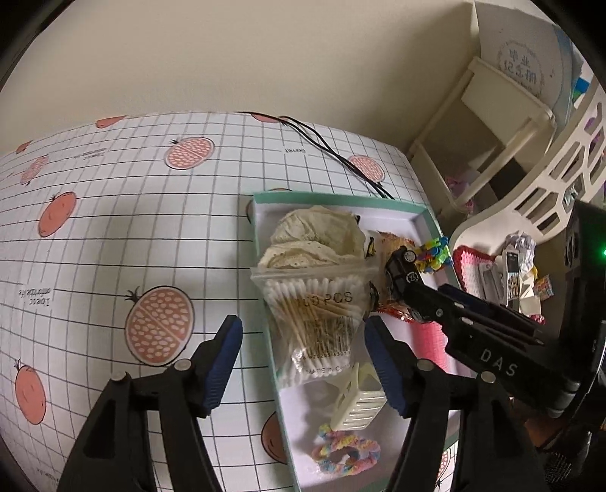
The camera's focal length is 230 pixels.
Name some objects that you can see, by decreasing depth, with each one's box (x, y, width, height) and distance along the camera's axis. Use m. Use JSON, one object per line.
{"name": "colorful plastic toy", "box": [414, 236, 38, 37], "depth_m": 0.235}
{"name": "cream fabric bundle", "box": [271, 206, 94, 53], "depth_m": 0.195}
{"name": "bag of cotton swabs", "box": [251, 261, 127, 127], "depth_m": 0.153}
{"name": "white plastic clip", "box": [330, 363, 57, 68], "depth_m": 0.127}

